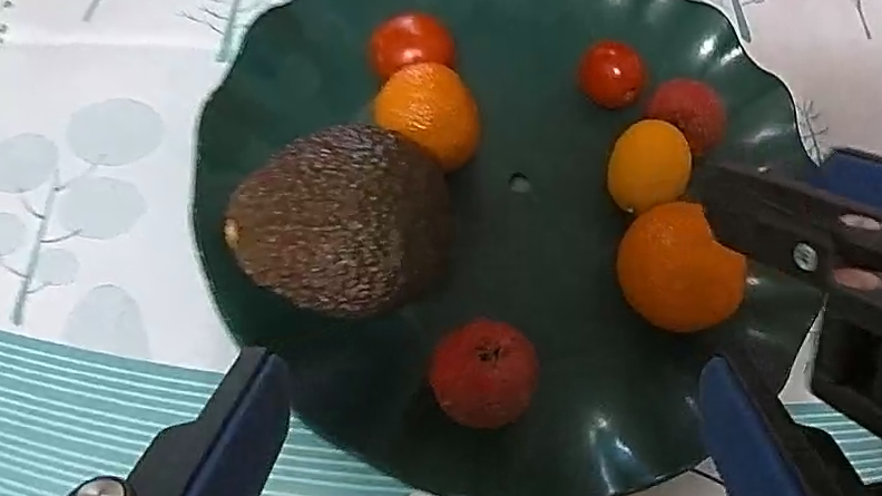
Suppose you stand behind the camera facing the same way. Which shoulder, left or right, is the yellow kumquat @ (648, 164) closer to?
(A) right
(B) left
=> A
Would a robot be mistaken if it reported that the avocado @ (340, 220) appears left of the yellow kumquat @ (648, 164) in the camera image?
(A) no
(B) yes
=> A
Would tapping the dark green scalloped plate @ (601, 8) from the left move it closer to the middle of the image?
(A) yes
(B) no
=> B
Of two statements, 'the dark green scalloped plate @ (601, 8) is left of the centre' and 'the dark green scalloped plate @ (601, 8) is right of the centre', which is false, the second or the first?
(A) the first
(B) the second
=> A
